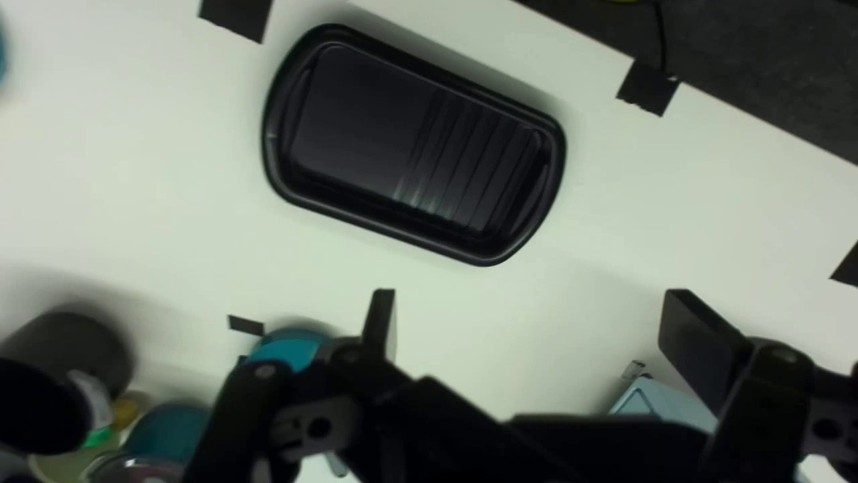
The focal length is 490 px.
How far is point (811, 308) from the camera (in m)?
0.565
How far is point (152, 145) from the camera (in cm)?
42.5
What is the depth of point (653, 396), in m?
0.549
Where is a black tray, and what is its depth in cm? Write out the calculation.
Location: (403, 151)
Endpoints: (270, 93), (546, 215)
Size in the image = √((546 - 270)² + (215 - 93)²) = 302 px
Actual size ≈ 26.3 cm
Depth = focal length × actual size / size in the image = 490 × 26.3 / 302 = 42.7 cm
